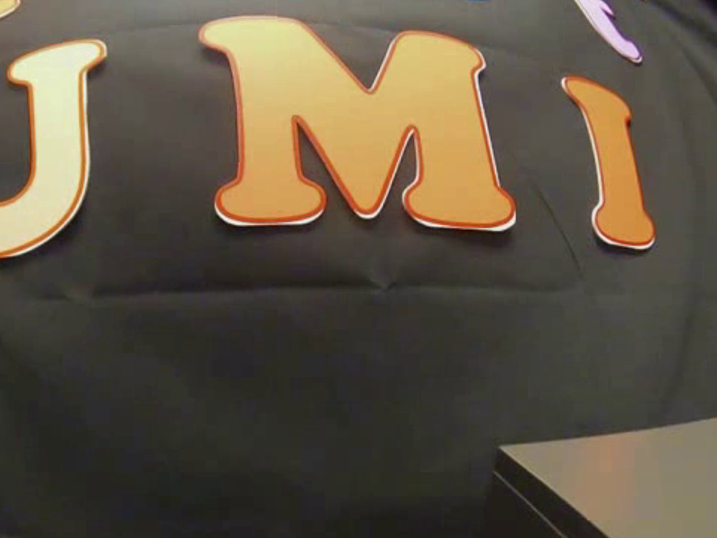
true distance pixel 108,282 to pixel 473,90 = 20.3in
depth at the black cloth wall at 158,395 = 18.8in
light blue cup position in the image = light blue cup not visible
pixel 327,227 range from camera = 20.6in
